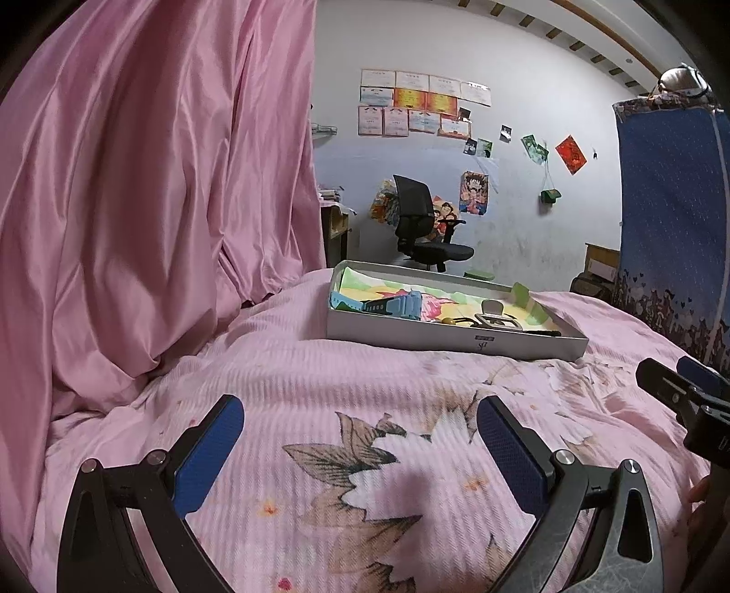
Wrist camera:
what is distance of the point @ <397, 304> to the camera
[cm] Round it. Roughly 29 cm from the viewpoint.
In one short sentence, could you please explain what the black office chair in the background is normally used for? It is normally used for sitting on, often while working at a desk.
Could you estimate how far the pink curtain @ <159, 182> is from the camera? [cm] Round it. 29 cm.
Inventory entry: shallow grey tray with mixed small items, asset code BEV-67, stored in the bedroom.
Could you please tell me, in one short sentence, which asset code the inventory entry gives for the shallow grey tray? The asset code given for the tray is BEV-67.
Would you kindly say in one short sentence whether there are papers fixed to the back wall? Yes, there are several papers fixed to the back wall.
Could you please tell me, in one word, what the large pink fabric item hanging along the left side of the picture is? Curtain
